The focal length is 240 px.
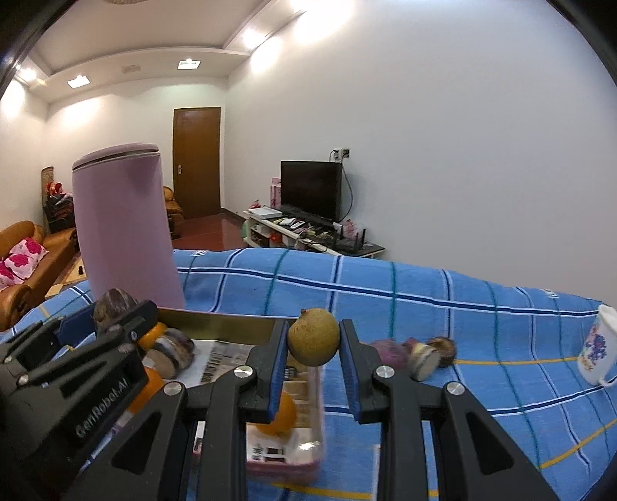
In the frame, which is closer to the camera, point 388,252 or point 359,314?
point 359,314

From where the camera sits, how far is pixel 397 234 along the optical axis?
1486 millimetres

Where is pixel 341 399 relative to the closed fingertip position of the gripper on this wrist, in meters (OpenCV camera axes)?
(0.027, 0.089, 0.067)

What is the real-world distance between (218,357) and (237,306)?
0.09 metres

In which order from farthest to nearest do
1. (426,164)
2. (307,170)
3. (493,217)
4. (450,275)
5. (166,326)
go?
(307,170) > (426,164) > (493,217) > (450,275) > (166,326)

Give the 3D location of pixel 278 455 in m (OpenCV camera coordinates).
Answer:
(-0.025, 0.144, 0.136)

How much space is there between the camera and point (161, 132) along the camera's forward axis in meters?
2.99

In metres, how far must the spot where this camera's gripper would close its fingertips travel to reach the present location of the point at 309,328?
0.02

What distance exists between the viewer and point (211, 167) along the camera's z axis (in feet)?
12.54

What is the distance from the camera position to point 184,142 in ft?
10.94

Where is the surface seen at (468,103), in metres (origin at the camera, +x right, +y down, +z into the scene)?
(0.859, -0.891, 0.854)

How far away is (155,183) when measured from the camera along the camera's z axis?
0.22 m

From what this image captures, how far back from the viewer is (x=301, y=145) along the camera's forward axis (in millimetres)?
2065

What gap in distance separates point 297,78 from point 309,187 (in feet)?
4.19

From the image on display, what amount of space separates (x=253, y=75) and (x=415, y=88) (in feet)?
8.69

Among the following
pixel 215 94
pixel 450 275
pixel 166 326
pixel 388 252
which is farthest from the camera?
pixel 215 94

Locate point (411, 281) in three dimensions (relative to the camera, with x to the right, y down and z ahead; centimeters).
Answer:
(13.4, 2.1, 29.9)

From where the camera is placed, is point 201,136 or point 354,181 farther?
point 201,136

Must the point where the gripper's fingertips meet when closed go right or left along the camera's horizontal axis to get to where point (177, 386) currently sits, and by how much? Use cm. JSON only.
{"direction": "left", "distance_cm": 4.6}

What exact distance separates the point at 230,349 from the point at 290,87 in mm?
2647

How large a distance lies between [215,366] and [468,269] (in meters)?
1.35

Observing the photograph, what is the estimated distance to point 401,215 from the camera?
56.36 inches

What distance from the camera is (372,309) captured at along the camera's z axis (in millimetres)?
284

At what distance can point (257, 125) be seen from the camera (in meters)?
2.65

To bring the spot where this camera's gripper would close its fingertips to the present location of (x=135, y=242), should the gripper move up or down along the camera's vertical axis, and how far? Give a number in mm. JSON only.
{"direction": "up", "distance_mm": 62}

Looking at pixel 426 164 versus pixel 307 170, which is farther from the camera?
pixel 307 170

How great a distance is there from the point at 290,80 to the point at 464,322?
106.03 inches
